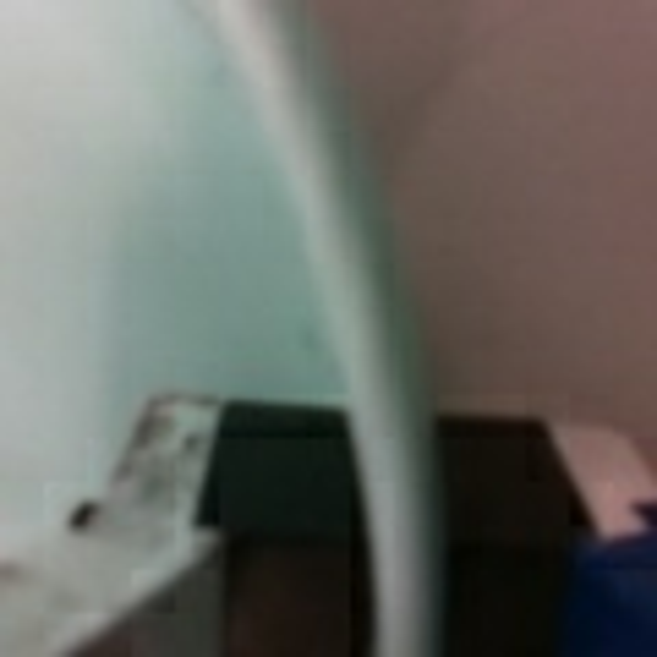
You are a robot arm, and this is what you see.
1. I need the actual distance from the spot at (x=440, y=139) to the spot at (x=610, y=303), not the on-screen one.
Roughly 1.2 inches.
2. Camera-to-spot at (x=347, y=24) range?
Roughly 4.5 inches from the viewpoint.
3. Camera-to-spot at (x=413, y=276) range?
The depth is 4.4 inches.
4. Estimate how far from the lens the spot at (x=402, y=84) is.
Somewhere near 4.4 inches.
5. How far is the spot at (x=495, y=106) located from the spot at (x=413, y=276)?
About 1.0 inches, straight-line.
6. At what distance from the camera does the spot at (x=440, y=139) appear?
Somewhere near 4.4 inches.
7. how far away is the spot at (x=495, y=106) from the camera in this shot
About 4.3 inches.
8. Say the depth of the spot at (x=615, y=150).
Roughly 4.2 inches from the viewpoint.
